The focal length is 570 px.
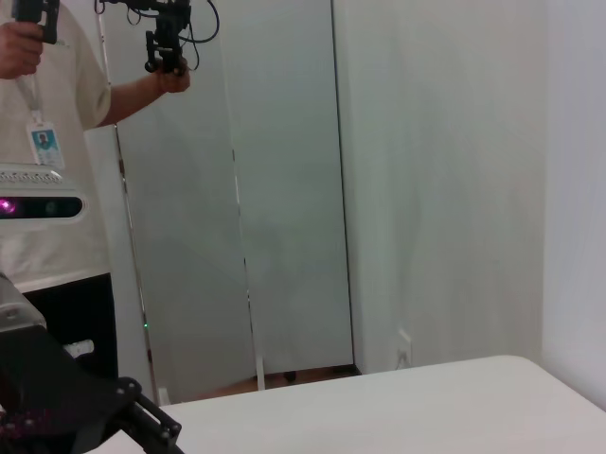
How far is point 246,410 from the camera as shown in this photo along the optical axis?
2.090 ft

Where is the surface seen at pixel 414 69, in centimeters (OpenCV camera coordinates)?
(24.1, -36.6, 132.0)

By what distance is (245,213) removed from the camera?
6.730 feet

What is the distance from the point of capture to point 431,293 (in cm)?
139.3

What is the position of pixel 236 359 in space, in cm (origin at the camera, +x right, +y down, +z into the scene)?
(-27.8, 50.0, 219.2)

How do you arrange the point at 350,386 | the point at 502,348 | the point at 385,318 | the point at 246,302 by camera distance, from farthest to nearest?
1. the point at 246,302
2. the point at 385,318
3. the point at 502,348
4. the point at 350,386

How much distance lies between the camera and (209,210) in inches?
80.25

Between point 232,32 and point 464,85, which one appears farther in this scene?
point 232,32

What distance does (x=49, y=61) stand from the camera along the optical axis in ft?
3.616

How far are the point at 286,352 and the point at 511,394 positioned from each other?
1.612 meters

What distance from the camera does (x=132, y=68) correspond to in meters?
1.843

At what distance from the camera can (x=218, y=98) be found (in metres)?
1.945

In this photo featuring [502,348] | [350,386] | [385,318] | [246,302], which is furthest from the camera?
[246,302]

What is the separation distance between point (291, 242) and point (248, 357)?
485 mm

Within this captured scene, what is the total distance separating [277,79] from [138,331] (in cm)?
103.0

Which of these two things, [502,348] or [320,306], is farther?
[320,306]

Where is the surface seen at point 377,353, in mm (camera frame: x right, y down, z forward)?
(225, 411, 1897)

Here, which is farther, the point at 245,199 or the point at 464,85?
the point at 245,199

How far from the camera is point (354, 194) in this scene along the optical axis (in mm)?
1946

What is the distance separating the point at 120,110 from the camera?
1.293m

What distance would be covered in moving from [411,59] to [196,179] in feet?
3.127

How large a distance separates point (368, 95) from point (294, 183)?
49.2cm

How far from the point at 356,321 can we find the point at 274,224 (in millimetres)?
470
